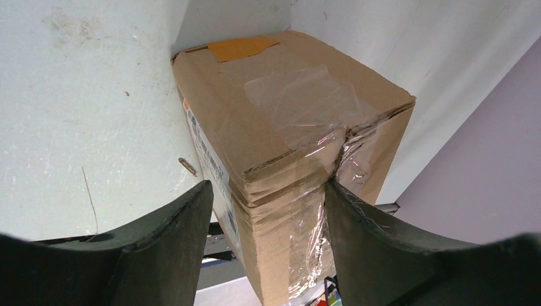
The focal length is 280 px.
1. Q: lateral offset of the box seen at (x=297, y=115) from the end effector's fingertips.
14 millimeters right.
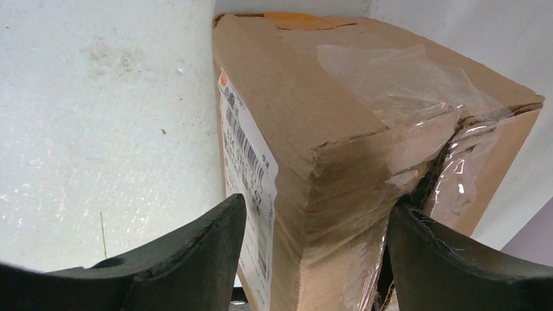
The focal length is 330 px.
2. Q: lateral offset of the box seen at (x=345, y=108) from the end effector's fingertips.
10 millimeters right.
